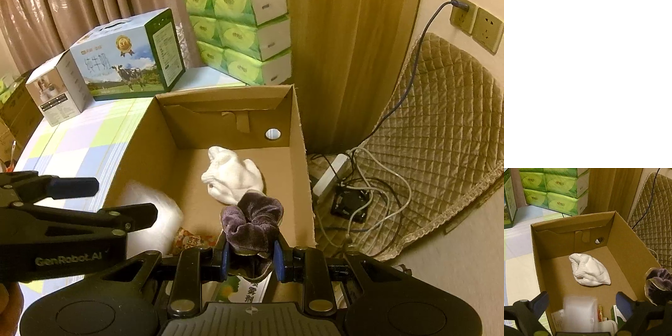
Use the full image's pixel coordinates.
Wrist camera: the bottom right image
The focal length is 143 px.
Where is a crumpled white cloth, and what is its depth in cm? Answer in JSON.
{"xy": [589, 273], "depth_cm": 32.1}
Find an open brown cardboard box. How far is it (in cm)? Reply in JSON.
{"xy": [626, 237], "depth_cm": 32.4}
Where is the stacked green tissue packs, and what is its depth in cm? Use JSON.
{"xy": [554, 178], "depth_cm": 41.9}
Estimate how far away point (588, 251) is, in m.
0.417
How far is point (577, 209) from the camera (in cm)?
48.6
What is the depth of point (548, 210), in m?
0.538
